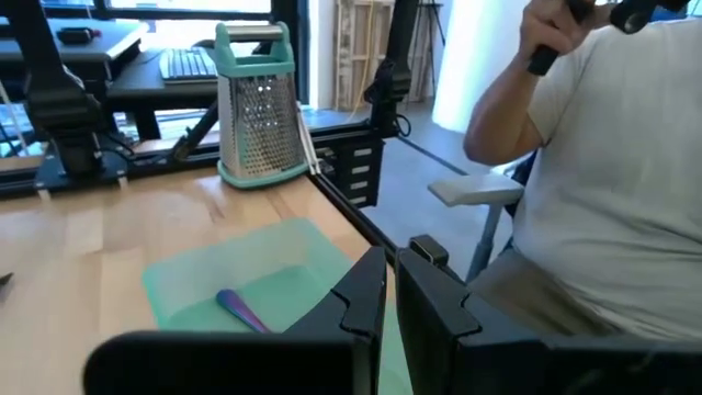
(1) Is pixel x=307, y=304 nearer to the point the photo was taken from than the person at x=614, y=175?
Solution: yes
